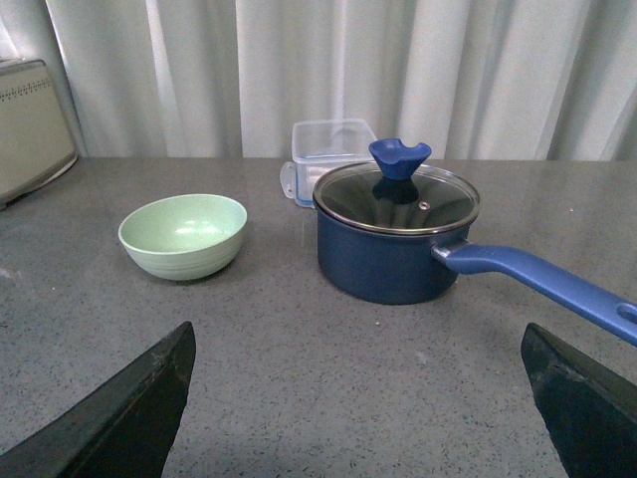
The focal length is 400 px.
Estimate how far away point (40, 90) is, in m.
0.657
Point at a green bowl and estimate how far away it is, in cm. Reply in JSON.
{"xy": [180, 238], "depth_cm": 48.5}
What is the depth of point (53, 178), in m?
0.680
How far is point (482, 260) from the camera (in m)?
0.314
